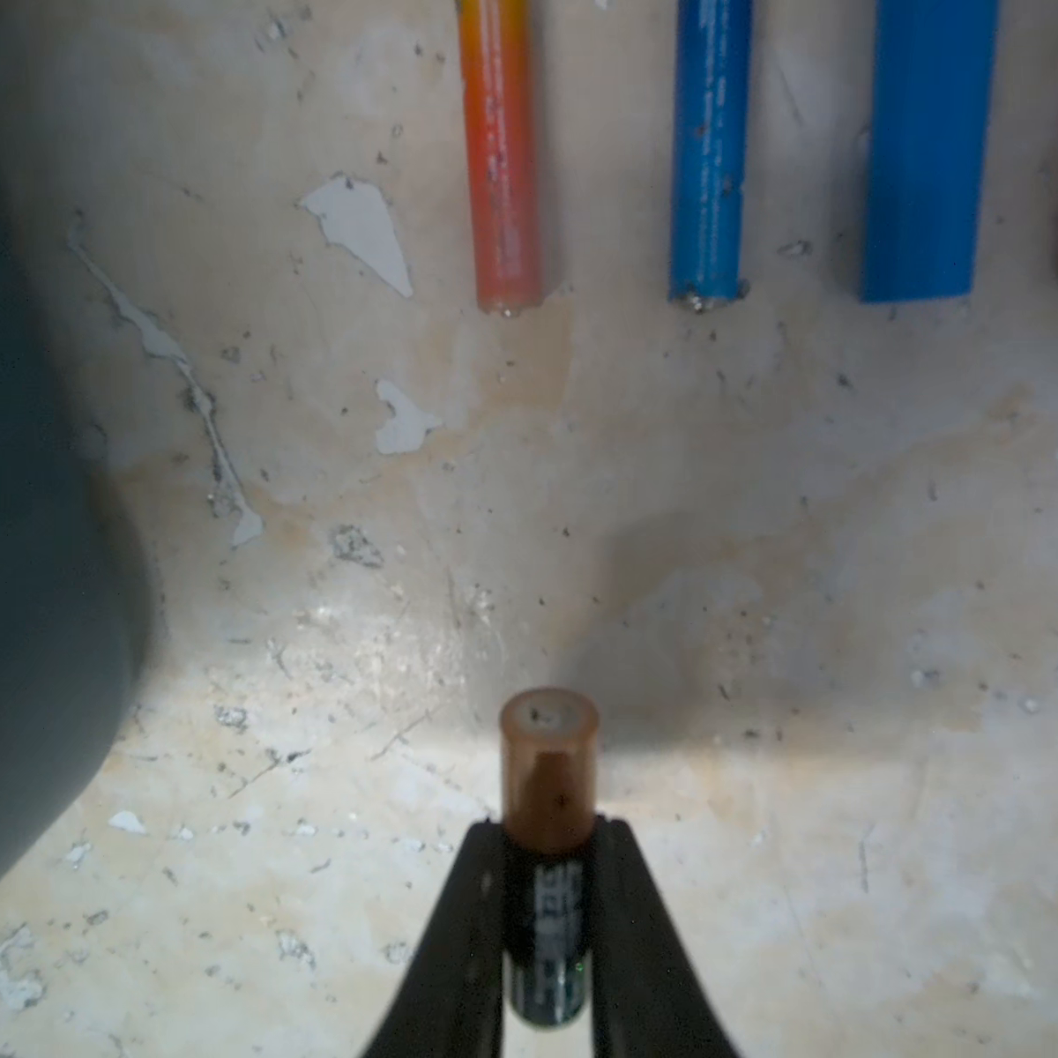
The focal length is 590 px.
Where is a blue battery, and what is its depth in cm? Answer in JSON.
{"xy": [702, 38], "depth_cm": 7.7}
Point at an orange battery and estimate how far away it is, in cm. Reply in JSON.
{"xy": [496, 60], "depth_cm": 7.8}
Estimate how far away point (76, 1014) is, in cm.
14.3
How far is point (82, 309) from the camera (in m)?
0.10
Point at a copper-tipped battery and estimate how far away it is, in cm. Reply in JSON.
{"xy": [537, 821], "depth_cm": 8.0}
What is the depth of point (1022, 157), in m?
0.09
